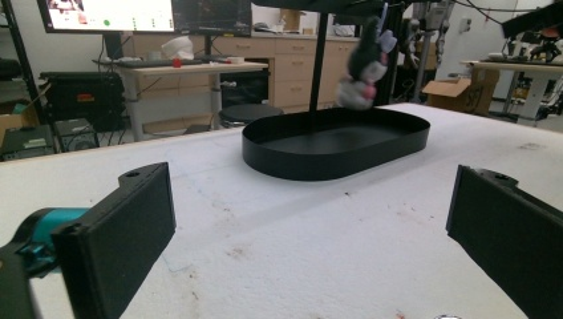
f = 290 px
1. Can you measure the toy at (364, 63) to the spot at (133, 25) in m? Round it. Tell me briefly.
Straight line: 1.5 m.
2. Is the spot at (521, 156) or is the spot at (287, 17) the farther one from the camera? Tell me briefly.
Probably the spot at (287, 17).
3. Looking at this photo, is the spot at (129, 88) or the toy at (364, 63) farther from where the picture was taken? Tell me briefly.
It would be the spot at (129, 88).
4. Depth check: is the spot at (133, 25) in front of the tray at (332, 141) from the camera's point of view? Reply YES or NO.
NO
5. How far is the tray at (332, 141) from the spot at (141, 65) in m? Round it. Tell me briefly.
approx 1.3 m
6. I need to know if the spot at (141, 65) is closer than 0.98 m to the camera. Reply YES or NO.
NO
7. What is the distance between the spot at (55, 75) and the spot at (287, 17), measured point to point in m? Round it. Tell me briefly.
Roughly 2.1 m.
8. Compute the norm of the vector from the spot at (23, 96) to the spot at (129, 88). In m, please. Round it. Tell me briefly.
I'd say 1.2 m.
